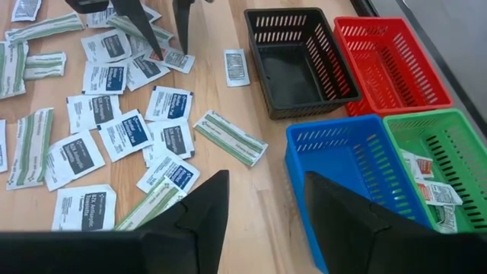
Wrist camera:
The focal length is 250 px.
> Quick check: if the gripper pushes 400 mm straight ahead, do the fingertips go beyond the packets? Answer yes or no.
Yes.
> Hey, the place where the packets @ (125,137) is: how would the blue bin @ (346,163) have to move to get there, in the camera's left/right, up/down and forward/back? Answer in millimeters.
262 mm left, 32 mm up, 24 mm back.
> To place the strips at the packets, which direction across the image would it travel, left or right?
Left.
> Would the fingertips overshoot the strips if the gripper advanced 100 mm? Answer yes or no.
No.
